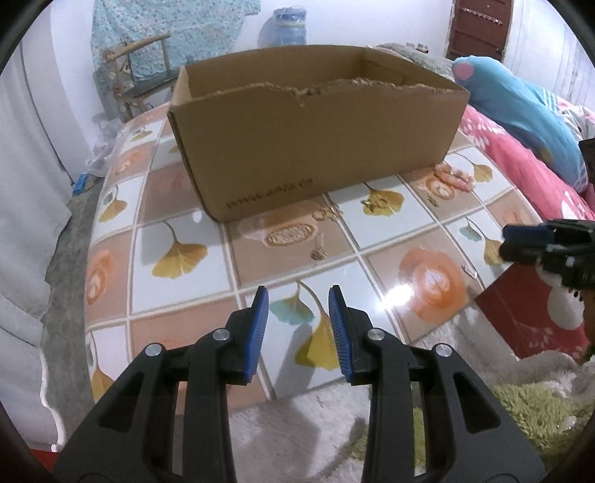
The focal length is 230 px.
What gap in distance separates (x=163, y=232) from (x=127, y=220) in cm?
6.1

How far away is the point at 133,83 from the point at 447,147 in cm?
189.0

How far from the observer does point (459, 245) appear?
18.1 centimetres

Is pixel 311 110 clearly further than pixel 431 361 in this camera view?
Yes

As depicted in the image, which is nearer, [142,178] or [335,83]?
[335,83]

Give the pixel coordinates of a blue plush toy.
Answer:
[521, 97]

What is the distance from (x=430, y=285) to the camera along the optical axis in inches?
6.23

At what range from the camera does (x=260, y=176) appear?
0.168 meters

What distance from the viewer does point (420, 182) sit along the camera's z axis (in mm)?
232

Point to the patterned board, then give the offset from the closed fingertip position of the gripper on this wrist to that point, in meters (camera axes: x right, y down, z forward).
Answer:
[178, 208], offset (-0.121, -0.063, 0.076)

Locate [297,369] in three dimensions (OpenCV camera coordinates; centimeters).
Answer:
(-0.1, 8.4, 12.6)

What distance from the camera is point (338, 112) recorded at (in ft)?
0.475

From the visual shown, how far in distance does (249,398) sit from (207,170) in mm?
154

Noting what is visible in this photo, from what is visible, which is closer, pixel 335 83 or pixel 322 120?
pixel 335 83

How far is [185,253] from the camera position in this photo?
17.6cm

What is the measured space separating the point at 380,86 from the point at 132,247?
25.6 cm

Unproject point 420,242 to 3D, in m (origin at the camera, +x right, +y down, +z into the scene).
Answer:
(0.109, 0.004, 0.184)

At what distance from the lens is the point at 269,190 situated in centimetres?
18.4

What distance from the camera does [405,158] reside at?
0.721 feet

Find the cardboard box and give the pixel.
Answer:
(309,149)

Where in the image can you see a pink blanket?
[521, 175]

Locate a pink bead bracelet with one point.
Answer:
(455, 178)

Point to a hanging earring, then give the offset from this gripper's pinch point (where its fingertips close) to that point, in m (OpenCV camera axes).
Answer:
[317,248], offset (0.015, -0.026, 0.050)
